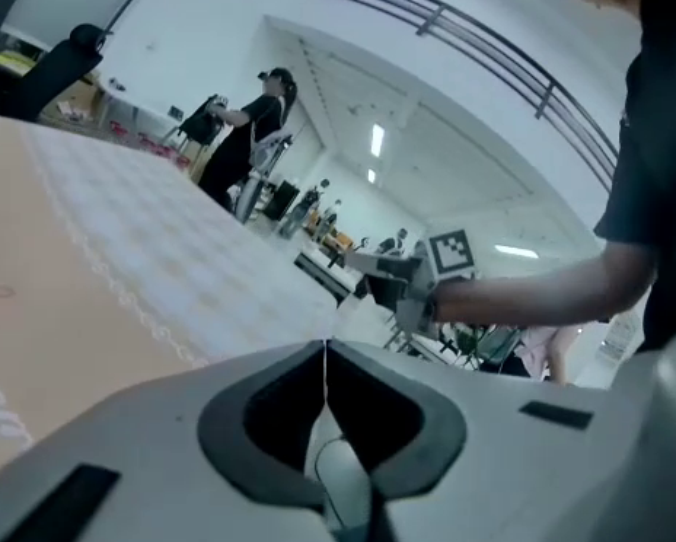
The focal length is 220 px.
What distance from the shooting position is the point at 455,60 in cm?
181.0

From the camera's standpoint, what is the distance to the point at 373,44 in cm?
182.6

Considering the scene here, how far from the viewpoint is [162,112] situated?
5.389 feet

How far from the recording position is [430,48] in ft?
5.88

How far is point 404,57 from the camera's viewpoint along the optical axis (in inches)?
73.04

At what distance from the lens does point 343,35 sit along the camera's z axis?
1.81 meters
